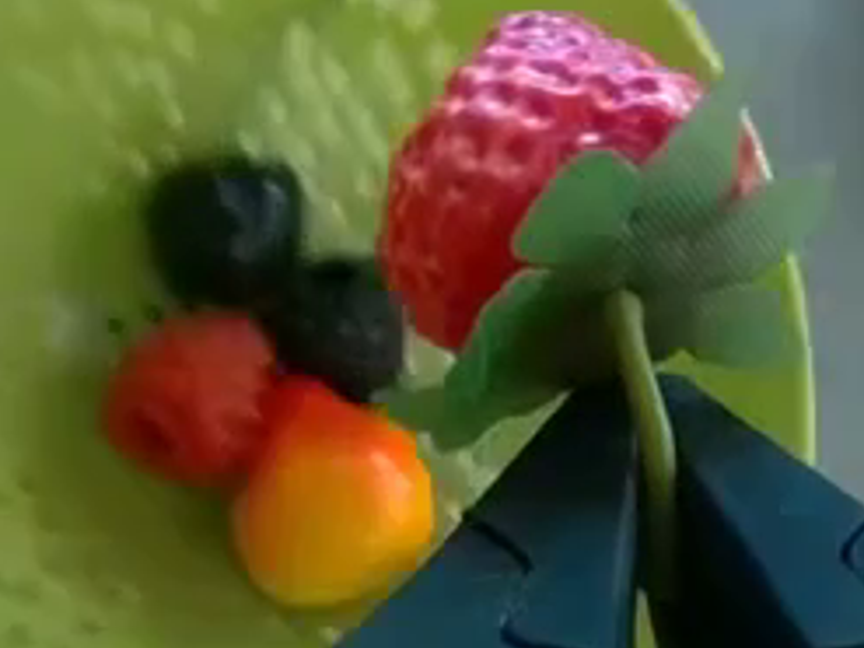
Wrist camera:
gripper opening for the red strawberry at [194, 376] (metres):
0.021
the orange fruit at [334, 499] camera range (metres):
0.163
